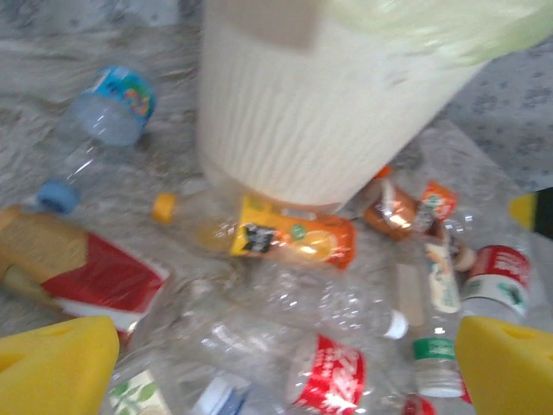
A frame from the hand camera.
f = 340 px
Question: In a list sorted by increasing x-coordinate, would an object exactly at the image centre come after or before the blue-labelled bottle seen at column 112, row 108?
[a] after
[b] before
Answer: [a] after

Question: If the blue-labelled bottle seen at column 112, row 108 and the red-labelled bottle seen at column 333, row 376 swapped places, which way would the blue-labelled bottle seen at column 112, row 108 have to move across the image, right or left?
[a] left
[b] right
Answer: [b] right

